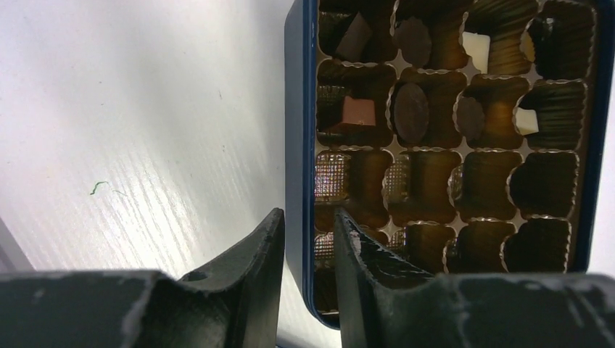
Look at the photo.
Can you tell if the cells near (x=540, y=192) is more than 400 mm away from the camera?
no
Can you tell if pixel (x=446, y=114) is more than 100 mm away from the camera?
yes
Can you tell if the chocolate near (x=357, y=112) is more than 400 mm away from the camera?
no
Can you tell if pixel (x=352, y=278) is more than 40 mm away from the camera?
yes
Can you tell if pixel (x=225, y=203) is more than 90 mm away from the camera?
yes
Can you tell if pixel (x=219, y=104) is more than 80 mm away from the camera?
yes
